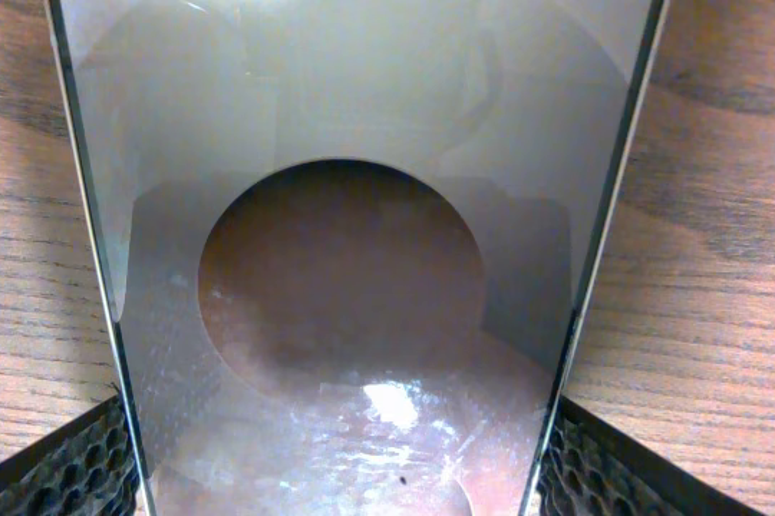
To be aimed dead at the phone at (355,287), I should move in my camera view up.
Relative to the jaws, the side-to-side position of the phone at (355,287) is 5 millimetres to the right.
